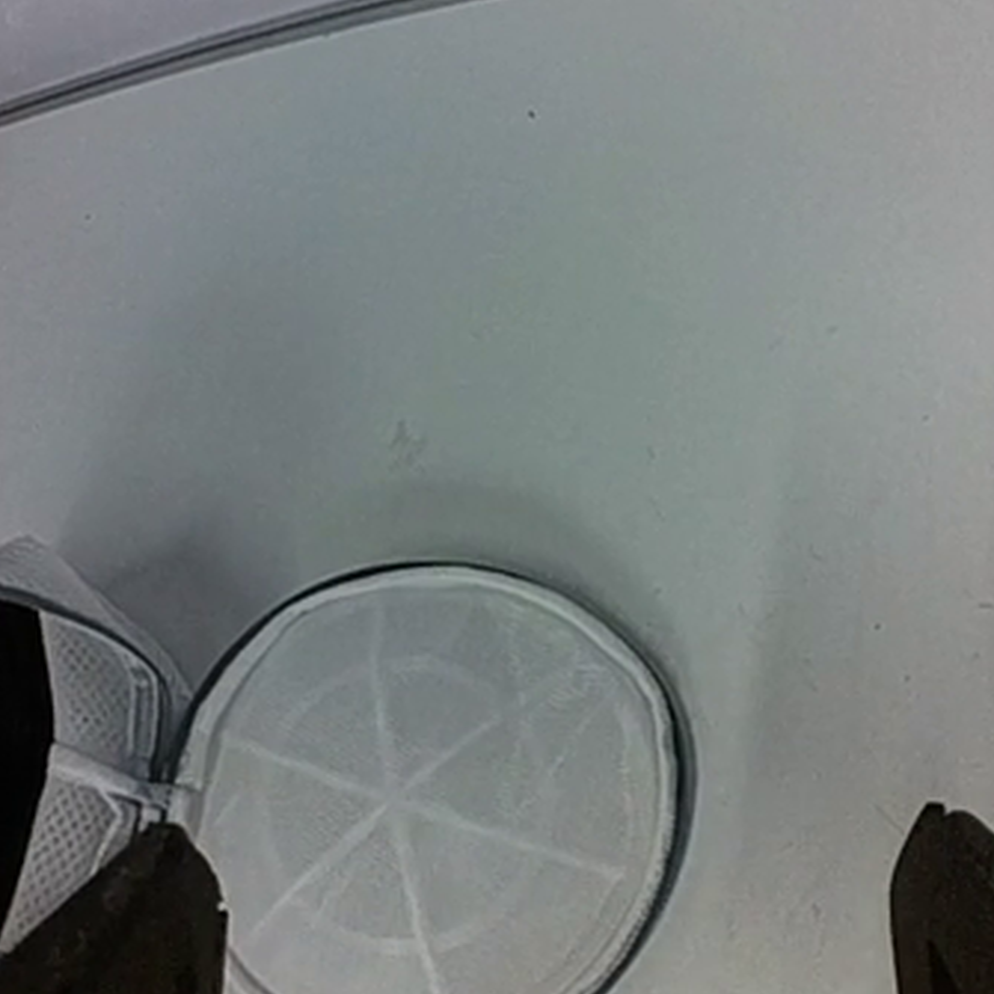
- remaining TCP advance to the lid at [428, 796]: 15 centimeters
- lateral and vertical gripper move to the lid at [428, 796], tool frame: 4 centimeters to the left, 17 centimeters down
